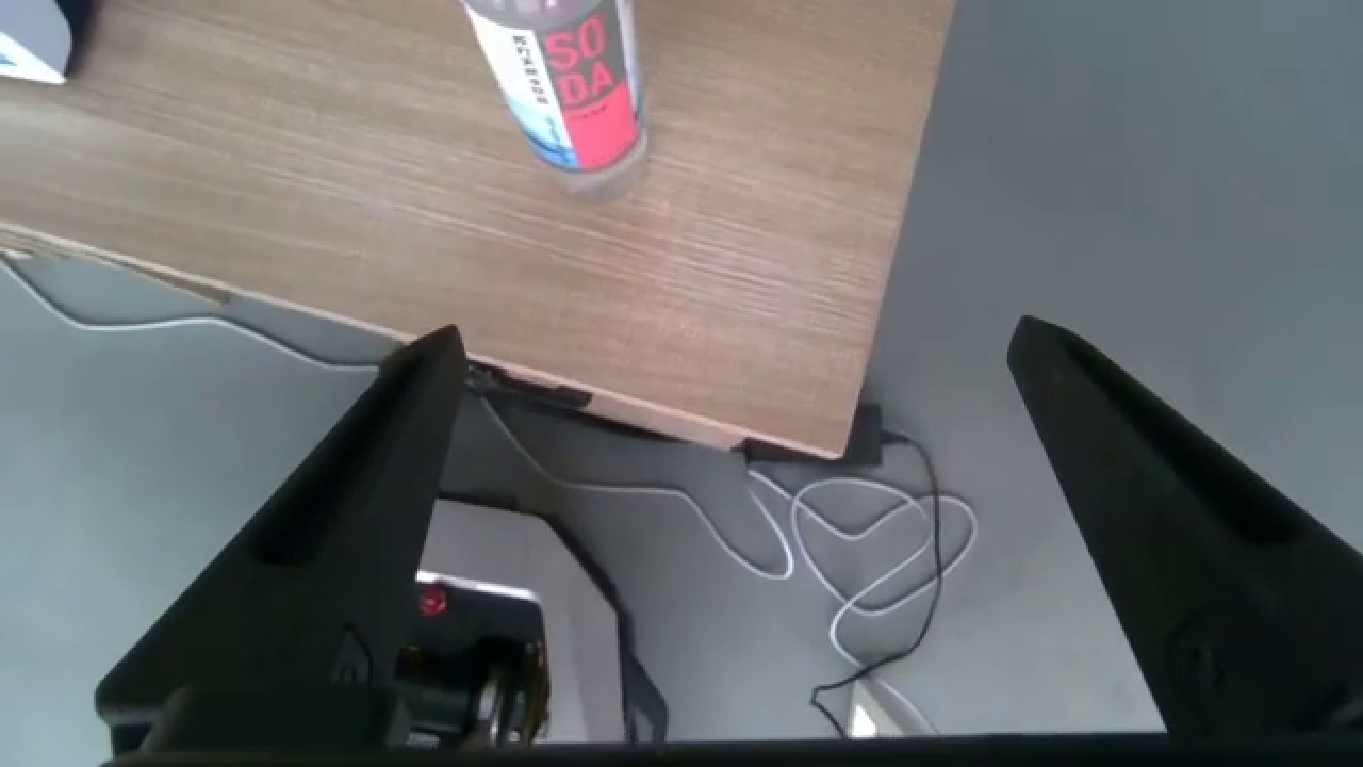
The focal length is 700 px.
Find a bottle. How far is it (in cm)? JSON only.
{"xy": [561, 52], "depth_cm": 23.1}
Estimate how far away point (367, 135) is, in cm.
37.5
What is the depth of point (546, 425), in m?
1.104
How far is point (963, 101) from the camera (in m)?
1.181
